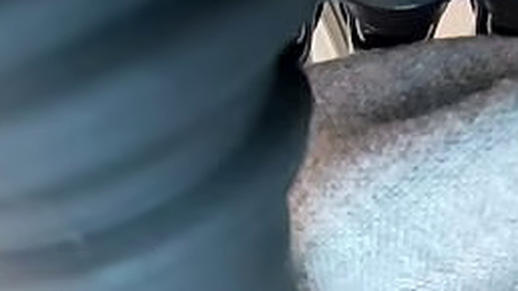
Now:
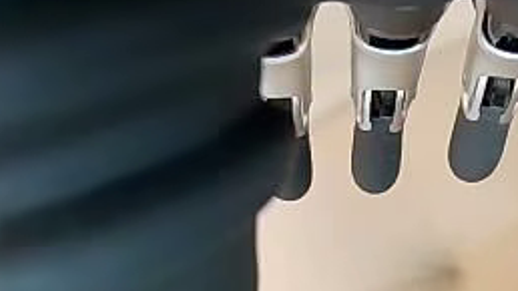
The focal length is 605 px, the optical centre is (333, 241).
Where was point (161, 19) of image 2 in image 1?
on the gripper
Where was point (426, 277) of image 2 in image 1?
out of view
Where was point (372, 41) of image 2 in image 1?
on the gripper
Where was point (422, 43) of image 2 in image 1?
on the gripper
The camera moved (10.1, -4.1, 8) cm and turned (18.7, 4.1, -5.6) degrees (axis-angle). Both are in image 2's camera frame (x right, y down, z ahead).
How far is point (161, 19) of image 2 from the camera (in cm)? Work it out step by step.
Match in image 1: it moves with the camera, so can't triangulate
Depth by eye ≈ 5.0 cm
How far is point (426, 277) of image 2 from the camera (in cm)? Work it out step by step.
Match in image 1: out of view, so can't triangulate
Depth by eye ≈ 51.0 cm
